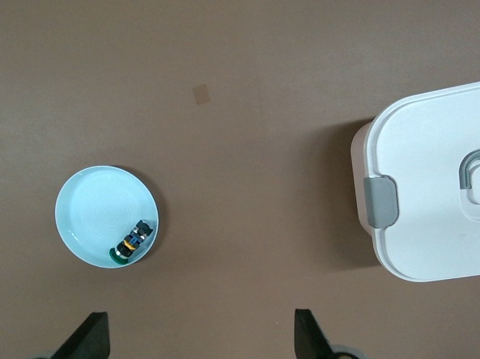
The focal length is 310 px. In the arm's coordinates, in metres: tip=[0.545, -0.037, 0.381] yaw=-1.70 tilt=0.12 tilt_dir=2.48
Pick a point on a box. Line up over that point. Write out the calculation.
Box: pixel (431, 186)
Where the gripper would land: (231, 190)
Gap right in the picture ~ 0.251 m
Gap up in the picture ~ 0.029 m
Picture right, in the arm's axes = (cos(yaw), sin(yaw)) = (cos(-1.70), sin(-1.70)) = (-0.129, -0.992)
Picture up, in the arm's axes = (-sin(yaw), cos(yaw)) = (0.992, -0.129)
Move = gap right * picture right + gap up * picture up = 0.251 * (-0.129, -0.992) + 0.029 * (0.992, -0.129) = (-0.004, -0.253) m
New position = tip + move = (0.545, -0.037) + (-0.004, -0.253) = (0.541, -0.290) m
Length of the move = sqrt((-0.004)**2 + (-0.253)**2) = 0.253 m
Already lined up (within 0.02 m)? 0.253 >= 0.02, so no
